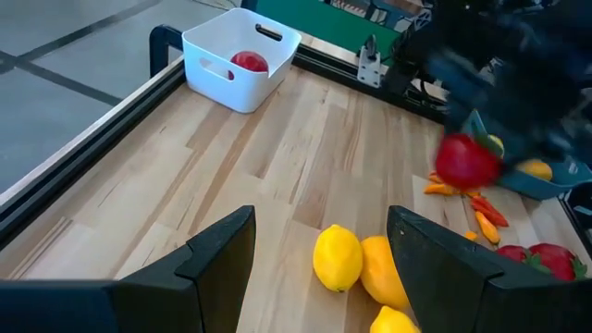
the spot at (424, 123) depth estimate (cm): 62.5
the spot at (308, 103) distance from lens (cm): 55.4
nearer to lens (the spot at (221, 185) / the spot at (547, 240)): spot at (221, 185)
